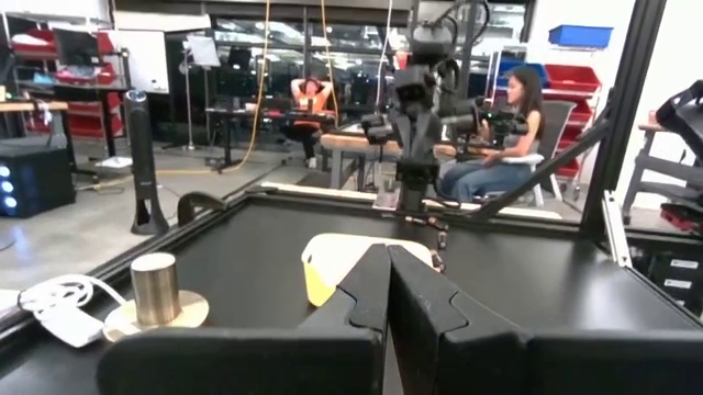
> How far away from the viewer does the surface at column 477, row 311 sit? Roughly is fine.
around 66 mm
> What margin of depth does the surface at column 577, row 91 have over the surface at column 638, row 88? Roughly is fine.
around 2953 mm
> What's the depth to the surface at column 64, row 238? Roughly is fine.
around 2558 mm
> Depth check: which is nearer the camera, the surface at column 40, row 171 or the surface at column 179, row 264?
the surface at column 179, row 264
